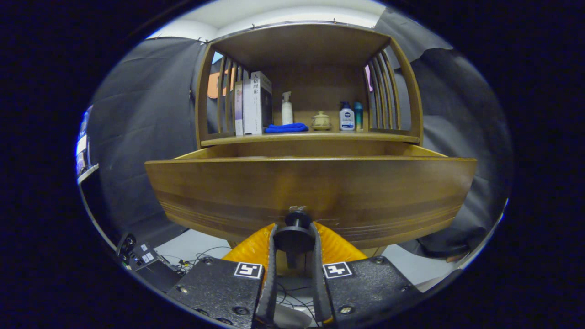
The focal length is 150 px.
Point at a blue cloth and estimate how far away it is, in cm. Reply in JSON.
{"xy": [295, 127], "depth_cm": 47.8}
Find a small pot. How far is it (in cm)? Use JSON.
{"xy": [321, 118], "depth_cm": 52.2}
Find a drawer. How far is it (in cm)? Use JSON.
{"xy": [380, 190], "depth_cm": 12.7}
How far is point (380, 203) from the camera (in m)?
0.132
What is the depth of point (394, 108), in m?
0.359
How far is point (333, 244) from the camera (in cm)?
9.5
